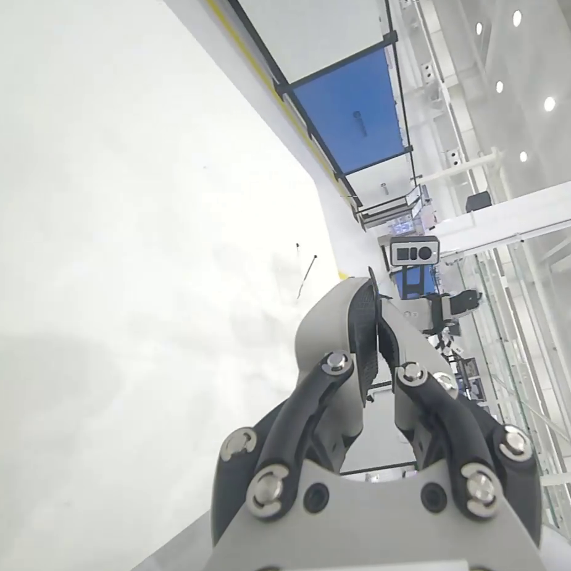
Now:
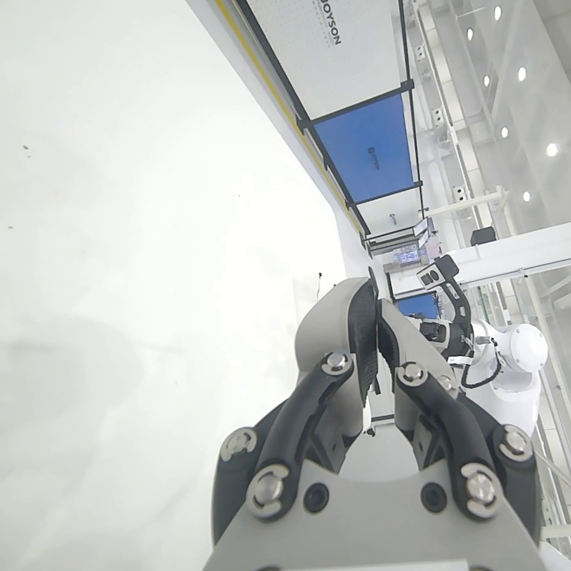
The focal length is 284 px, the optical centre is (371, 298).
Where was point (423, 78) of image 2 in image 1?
[410, 29]
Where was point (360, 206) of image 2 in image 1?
[349, 177]
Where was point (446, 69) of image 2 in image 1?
[435, 17]
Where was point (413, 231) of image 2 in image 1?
[406, 200]
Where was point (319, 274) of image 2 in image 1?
[296, 245]
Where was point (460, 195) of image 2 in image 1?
[454, 159]
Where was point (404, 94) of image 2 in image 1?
[388, 48]
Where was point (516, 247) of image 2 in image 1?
[512, 211]
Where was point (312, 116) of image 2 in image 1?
[290, 79]
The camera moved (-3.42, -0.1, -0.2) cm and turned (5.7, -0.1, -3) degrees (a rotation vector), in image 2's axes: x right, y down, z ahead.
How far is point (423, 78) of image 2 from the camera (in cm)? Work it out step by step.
In image 1: (410, 29)
Lens distortion: too large to triangulate
Depth by eye ≈ 417.6 cm
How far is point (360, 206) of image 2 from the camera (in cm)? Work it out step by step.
In image 1: (349, 177)
Lens distortion: small
Without the rotation = (349, 177) rotated by (-5.7, 0.1, 3) degrees = (356, 208)
Parallax in x = 356 - 360 = -4 px, too small to triangulate
Depth by eye ≈ 377.4 cm
